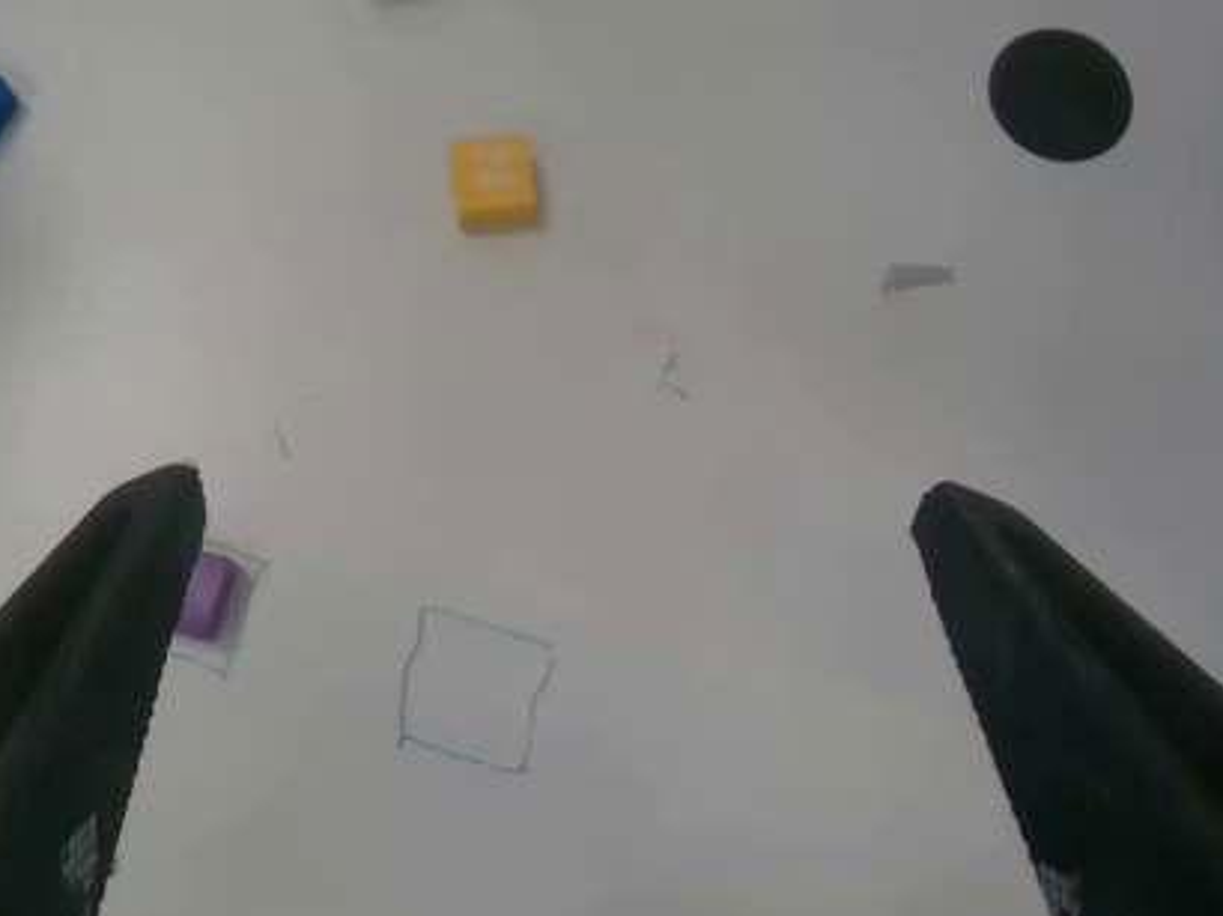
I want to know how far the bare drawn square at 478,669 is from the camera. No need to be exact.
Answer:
I'd say 35 centimetres.
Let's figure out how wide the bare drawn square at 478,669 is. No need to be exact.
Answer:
My estimate is 5 centimetres.
